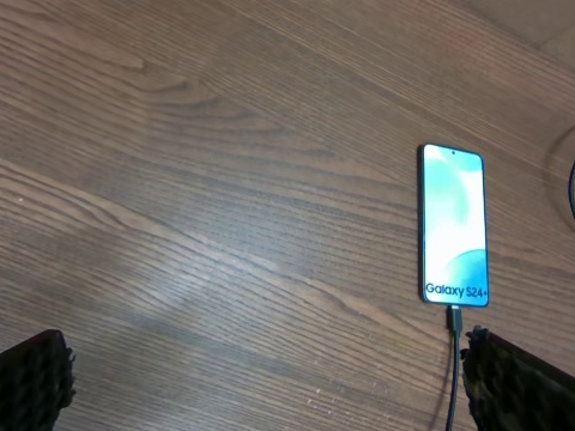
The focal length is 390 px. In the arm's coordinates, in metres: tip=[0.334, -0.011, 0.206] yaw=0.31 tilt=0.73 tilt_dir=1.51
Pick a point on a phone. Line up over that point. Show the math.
Phone: pixel (454, 285)
Where the gripper would land: (168, 316)
Gap right in the picture ≈ 0.262 m
Gap up in the picture ≈ 0.027 m
Picture right, in the arm's axes = (cos(yaw), sin(yaw)) = (cos(0.31), sin(0.31)) = (0.952, 0.305)
Picture up, in the arm's axes = (-sin(yaw), cos(yaw)) = (-0.305, 0.952)
Move = gap right × picture right + gap up × picture up = 0.262 × (0.952, 0.305) + 0.027 × (-0.305, 0.952) = (0.241, 0.106) m
Goal = tip + move = (0.334, -0.011) + (0.241, 0.106) = (0.575, 0.095) m
Distance to move = √(0.241² + 0.106²) = 0.263 m
Already lined up (within 0.02 m)? 0.263 ≥ 0.02, so no
